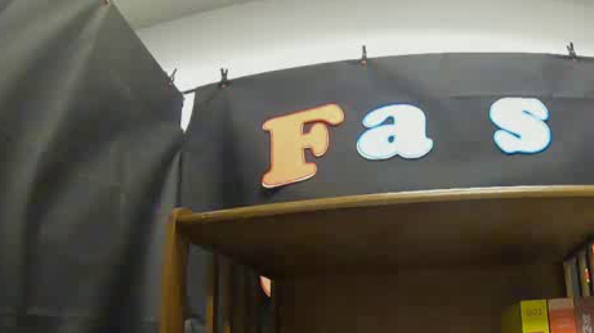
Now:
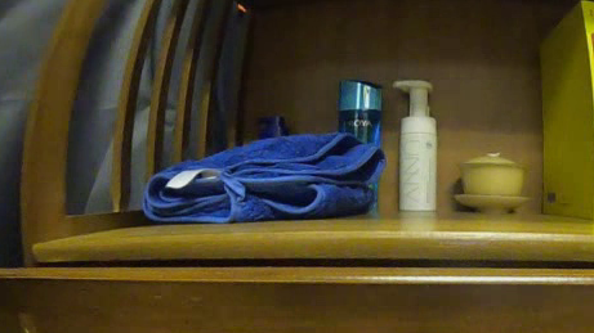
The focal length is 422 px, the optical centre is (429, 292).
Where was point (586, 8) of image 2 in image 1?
[524, 307]
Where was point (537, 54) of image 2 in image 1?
[497, 324]
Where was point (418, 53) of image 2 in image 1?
[408, 327]
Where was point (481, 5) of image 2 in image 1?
[452, 278]
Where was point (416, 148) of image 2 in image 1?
out of view
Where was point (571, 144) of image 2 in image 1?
out of view
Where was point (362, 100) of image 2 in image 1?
out of view
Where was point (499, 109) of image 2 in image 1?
out of view
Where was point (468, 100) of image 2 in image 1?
out of view
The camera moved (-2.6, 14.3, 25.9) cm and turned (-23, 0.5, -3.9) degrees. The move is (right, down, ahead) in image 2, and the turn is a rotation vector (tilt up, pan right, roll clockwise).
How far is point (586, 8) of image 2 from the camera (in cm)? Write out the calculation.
Match in image 1: (524, 307)
Lens distortion: too large to triangulate
Depth ≈ 32.7 cm
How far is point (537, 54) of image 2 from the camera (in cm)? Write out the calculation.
Match in image 1: (497, 324)
Lens distortion: too large to triangulate
Depth ≈ 50.2 cm
